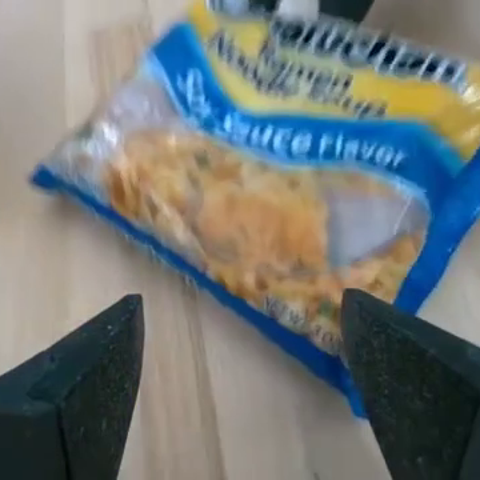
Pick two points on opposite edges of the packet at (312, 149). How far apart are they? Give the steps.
True size ≈ 13.1 cm
Opposite edges: (159, 41), (452, 249)
Size in the image = √((452 - 159)² + (249 - 41)²) = 359 px
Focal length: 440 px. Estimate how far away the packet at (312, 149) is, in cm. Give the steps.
Depth = focal length · true size / size in the image = 440 · 13.1 / 359 = 16.1 cm
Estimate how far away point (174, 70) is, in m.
0.168
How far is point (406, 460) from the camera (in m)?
0.080
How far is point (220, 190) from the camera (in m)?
0.147
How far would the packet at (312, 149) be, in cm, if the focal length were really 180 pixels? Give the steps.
Depth = focal length · true size / size in the image = 180 · 13.1 / 359 = 6.6 cm
